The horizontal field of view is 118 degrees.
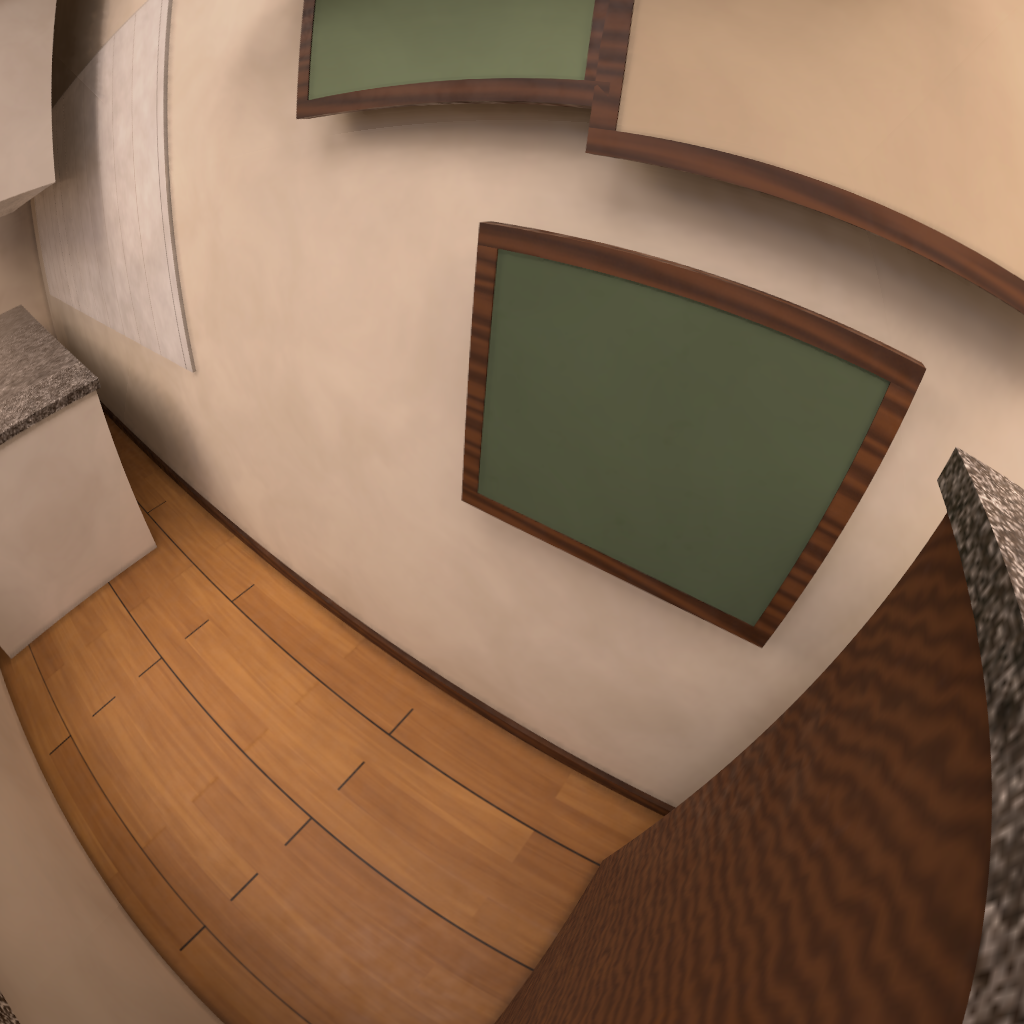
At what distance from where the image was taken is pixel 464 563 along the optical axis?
4.021 feet

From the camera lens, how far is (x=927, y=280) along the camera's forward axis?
1.381ft

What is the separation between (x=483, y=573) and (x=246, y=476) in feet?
3.699

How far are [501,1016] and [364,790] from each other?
815 mm

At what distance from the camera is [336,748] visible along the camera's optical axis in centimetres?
144.5

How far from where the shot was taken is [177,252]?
1.268m

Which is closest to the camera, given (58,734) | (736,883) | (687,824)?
(736,883)

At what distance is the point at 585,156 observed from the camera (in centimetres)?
58.1

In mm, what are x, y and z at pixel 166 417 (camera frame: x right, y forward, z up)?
(-1697, 2016, 464)

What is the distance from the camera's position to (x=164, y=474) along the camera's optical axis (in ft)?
7.864

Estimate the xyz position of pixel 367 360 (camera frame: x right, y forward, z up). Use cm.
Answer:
(-32.0, 103.9, 33.5)

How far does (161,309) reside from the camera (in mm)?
1491

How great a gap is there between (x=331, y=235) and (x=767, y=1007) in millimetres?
1302

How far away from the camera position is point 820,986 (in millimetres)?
166

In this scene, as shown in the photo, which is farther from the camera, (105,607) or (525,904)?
(105,607)

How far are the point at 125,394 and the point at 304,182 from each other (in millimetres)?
2400

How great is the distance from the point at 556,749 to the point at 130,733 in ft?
5.001

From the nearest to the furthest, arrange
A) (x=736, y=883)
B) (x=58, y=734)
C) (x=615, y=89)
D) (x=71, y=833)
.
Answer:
1. (x=736, y=883)
2. (x=615, y=89)
3. (x=71, y=833)
4. (x=58, y=734)

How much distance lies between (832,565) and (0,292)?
5.924 m

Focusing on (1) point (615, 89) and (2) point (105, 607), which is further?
(2) point (105, 607)

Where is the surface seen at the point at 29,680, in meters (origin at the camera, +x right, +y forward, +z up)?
(-2.023, 1.305, -0.706)

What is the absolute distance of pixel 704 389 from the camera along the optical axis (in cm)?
60.1
